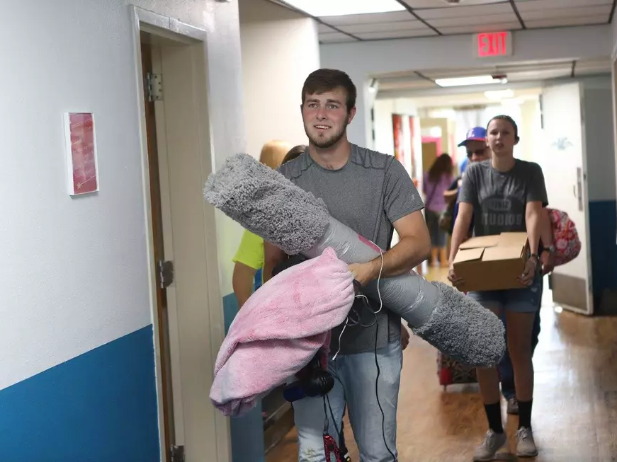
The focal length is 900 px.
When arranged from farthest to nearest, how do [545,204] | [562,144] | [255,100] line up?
1. [562,144]
2. [255,100]
3. [545,204]

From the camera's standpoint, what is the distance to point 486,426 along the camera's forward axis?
4.84m

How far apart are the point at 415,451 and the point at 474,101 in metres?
11.9

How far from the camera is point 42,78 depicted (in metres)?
2.38

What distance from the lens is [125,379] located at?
2822 millimetres

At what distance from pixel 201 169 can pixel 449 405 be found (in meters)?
2.47

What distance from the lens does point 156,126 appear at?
3676 mm

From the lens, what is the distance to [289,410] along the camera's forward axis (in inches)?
203

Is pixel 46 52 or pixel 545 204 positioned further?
pixel 545 204

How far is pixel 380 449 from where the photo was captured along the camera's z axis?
2602 mm

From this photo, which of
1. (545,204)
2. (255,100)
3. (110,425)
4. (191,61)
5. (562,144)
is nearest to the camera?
(110,425)

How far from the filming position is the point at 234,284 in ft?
10.8

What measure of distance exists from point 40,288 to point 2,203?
0.27 m

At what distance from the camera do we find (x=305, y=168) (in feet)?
8.63

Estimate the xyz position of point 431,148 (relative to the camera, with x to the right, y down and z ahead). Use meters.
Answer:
(2.24, -1.50, 16.42)

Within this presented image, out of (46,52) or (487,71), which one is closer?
(46,52)

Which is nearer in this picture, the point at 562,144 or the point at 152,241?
the point at 152,241

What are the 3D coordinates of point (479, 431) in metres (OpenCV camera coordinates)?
(0.90, 1.06, 4.74)

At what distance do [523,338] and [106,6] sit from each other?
2419 millimetres

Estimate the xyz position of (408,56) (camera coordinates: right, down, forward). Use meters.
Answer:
(0.76, -1.33, 6.81)

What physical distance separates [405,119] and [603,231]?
13.5 ft

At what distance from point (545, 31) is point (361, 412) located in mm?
4704

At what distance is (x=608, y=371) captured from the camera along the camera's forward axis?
598cm
